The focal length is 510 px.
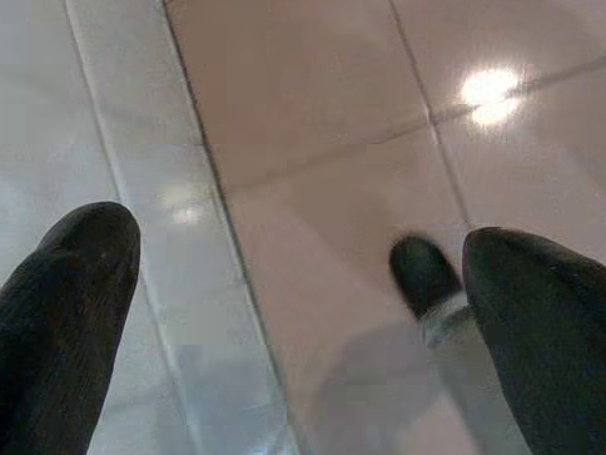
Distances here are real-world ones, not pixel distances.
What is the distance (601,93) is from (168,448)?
0.59m

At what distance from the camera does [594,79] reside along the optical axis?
0.60 m

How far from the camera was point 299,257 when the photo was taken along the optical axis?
667mm

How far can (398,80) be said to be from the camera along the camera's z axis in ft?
2.10

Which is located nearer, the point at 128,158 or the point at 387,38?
the point at 128,158

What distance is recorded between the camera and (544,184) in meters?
0.62

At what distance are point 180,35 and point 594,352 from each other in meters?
0.70

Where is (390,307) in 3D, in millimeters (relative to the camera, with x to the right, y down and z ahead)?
(107, 99, 653)

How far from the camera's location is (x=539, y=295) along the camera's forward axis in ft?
0.26

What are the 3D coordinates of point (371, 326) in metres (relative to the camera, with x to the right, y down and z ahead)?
(0.084, 0.123, 0.656)

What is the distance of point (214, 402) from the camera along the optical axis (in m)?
0.48

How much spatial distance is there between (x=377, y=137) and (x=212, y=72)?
0.24 metres

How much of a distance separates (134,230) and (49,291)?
3.3 centimetres

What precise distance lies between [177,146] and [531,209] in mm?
418

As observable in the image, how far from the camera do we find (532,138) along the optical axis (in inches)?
24.31

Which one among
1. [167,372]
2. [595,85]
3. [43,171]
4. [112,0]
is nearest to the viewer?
[43,171]

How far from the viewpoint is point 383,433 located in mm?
658

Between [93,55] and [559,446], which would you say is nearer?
[559,446]

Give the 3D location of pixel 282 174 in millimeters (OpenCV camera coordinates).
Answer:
(-28, -69, 666)

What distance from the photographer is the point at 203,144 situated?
64.7cm

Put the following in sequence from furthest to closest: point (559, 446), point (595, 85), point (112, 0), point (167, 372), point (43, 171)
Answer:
point (595, 85) → point (112, 0) → point (167, 372) → point (43, 171) → point (559, 446)

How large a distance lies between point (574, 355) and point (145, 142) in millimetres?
457
